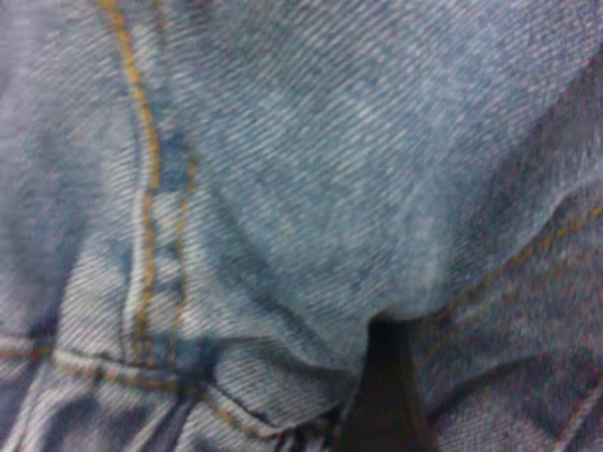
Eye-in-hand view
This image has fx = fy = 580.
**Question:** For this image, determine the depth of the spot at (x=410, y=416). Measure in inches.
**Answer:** Approximately 3.5 inches.

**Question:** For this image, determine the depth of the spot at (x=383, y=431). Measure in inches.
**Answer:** Approximately 3.4 inches.

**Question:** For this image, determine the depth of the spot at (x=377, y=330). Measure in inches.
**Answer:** Approximately 4.6 inches.

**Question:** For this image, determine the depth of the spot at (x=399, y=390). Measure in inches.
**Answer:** Approximately 3.8 inches.

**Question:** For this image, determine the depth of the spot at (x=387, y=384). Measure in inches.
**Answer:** Approximately 3.9 inches.

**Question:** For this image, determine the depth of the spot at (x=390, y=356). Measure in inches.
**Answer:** Approximately 4.3 inches.

